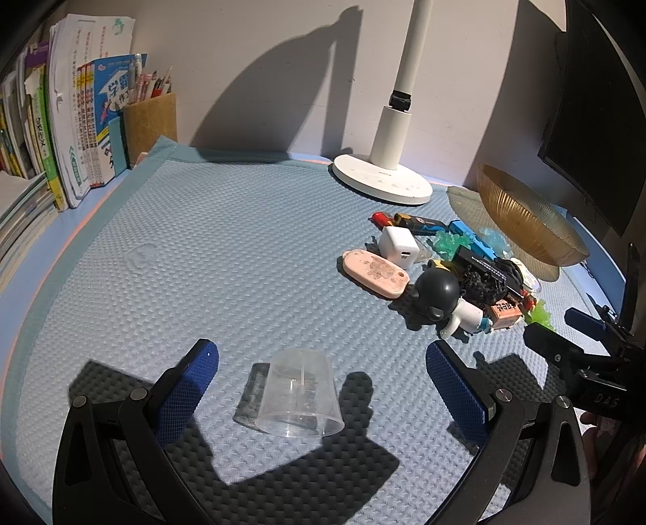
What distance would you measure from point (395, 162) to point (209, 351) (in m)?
0.38

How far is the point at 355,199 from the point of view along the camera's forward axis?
296mm

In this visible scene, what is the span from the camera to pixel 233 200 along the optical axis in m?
0.25

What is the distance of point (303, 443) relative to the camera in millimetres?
105

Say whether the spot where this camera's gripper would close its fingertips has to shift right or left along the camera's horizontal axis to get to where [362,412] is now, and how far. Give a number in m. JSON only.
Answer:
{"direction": "right", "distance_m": 0.024}

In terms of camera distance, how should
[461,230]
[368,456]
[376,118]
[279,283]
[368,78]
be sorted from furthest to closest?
[376,118]
[368,78]
[461,230]
[279,283]
[368,456]

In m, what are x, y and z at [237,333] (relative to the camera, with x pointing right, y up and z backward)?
(-0.051, -0.039, -0.144)

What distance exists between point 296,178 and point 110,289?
0.833ft

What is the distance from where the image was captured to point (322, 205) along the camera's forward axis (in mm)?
272

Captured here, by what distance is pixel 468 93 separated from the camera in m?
0.32

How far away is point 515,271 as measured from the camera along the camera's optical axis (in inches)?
8.19

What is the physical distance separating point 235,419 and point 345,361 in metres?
0.07

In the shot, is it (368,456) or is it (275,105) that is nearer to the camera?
(368,456)

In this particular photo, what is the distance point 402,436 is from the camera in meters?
0.11

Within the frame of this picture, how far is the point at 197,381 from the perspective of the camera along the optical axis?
0.08m

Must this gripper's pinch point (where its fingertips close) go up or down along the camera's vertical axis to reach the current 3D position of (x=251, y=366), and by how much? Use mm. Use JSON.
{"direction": "down", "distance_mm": 21}

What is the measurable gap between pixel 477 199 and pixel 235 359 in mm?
473

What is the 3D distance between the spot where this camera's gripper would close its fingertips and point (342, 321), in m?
0.04

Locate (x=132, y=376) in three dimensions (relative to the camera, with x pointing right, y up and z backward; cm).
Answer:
(-11.1, -6.3, -10.5)

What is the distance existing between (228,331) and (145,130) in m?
0.35

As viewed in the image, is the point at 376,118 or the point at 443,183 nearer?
the point at 376,118

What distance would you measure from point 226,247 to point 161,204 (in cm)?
11.4

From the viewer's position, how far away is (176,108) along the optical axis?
12.50 inches

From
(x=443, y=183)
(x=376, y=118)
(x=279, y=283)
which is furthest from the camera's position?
(x=443, y=183)

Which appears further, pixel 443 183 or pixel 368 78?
pixel 443 183

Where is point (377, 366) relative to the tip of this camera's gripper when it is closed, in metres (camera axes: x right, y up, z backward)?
(0.036, -0.026, -0.014)

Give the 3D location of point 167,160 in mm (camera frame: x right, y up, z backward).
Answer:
(-231, 166, -298)
